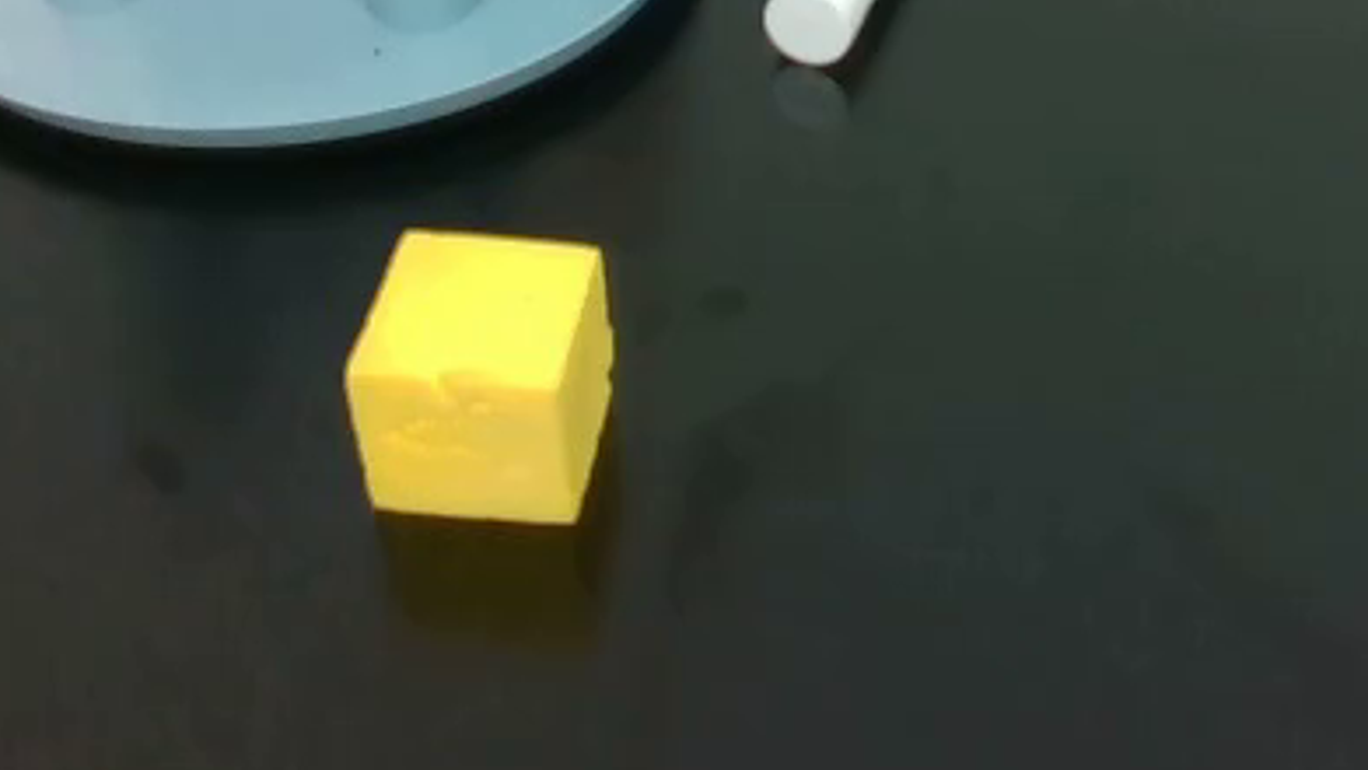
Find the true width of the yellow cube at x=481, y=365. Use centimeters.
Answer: Roughly 4.5 centimeters.
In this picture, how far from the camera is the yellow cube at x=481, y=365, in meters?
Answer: Roughly 0.330 meters.
